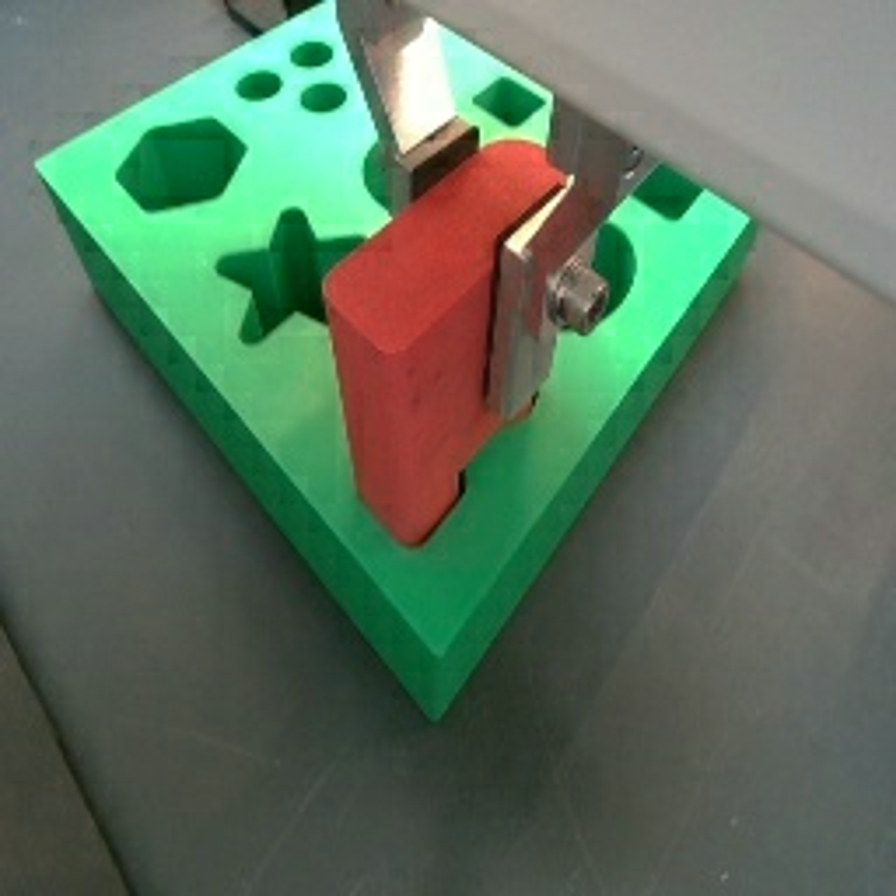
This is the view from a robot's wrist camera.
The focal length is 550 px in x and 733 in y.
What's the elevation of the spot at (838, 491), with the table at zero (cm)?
around 0.0 centimeters
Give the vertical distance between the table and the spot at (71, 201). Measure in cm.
around 4.6 centimeters
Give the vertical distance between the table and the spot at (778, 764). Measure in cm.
around 0.0 centimeters
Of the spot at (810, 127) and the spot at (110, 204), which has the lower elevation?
the spot at (110, 204)
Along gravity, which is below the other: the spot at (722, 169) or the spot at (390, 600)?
the spot at (390, 600)
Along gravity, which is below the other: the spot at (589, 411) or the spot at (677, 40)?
the spot at (589, 411)
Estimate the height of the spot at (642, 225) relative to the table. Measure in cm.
around 4.9 centimeters
